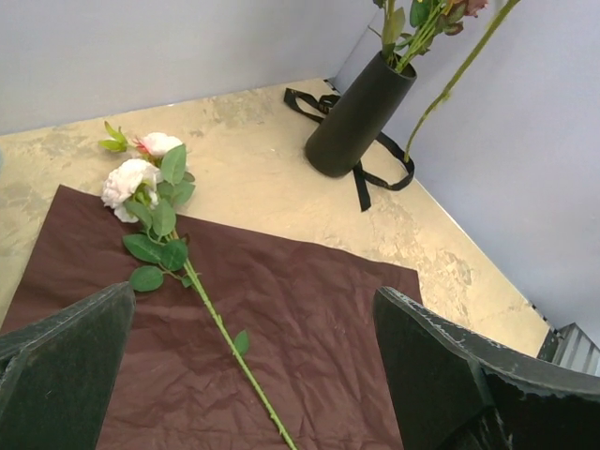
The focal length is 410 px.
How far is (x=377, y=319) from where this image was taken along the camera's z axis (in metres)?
0.144

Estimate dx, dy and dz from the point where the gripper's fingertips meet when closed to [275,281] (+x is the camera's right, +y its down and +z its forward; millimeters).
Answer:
(-17, 52, 405)

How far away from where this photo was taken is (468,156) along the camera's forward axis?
85.3 centimetres

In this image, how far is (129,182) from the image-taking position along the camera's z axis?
473mm

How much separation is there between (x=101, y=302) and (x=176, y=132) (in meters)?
0.551

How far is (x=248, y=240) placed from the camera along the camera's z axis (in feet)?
1.869

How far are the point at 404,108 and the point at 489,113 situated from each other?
177 millimetres

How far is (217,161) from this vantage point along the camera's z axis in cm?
63.0

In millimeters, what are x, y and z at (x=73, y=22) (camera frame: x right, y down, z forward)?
(-259, -231, 442)

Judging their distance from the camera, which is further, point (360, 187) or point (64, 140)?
point (360, 187)

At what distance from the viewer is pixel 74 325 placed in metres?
0.099

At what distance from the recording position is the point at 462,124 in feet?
2.744

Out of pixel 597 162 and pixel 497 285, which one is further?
pixel 497 285

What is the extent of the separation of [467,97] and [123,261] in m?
0.702

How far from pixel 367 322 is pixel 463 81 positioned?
1.706 ft

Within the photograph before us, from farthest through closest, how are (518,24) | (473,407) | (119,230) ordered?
(518,24) > (119,230) > (473,407)

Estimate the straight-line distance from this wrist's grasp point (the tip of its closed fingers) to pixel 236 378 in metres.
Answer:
0.344

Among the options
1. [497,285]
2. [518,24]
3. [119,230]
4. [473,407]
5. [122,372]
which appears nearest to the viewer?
[473,407]

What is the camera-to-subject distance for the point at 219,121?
0.687 meters

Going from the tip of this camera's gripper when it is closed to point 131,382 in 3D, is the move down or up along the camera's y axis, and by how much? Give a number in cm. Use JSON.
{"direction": "down", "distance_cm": 13.4}

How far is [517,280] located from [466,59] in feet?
1.522

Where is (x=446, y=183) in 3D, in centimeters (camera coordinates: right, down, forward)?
(31.7, -9.1, 90.3)

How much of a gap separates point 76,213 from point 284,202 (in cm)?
30.5

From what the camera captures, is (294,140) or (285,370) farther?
(294,140)

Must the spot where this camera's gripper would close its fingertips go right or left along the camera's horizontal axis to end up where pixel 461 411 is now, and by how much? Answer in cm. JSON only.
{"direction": "right", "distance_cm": 5.0}

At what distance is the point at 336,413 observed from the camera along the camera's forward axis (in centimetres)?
48.7

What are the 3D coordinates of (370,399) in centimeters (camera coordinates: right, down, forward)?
(9.0, 22.3, 52.1)
